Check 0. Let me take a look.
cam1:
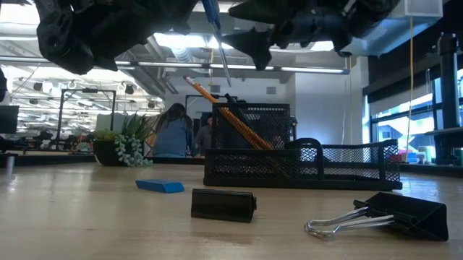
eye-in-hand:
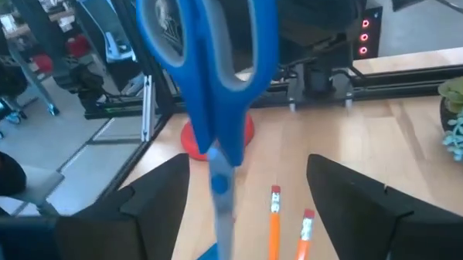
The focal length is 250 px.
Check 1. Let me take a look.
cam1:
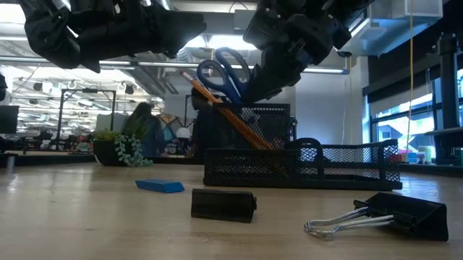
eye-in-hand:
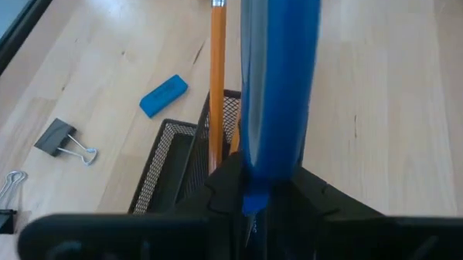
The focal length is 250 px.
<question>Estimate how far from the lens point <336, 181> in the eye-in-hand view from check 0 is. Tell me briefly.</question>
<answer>Estimated at 8.4 cm.</answer>
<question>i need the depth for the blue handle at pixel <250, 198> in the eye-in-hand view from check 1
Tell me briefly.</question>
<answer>9.2 cm, roughly.</answer>
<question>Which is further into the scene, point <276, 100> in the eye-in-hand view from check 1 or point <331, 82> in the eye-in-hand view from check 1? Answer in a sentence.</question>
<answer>Point <331, 82> in the eye-in-hand view from check 1 lies farther out.</answer>
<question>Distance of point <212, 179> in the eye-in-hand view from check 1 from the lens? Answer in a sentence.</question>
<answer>I'd estimate 7.7 cm.</answer>
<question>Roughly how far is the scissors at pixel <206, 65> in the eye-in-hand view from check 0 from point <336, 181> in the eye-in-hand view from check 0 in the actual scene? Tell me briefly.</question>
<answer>6.3 cm or so.</answer>
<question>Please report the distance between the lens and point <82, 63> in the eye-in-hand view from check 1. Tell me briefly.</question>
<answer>28.4 cm.</answer>
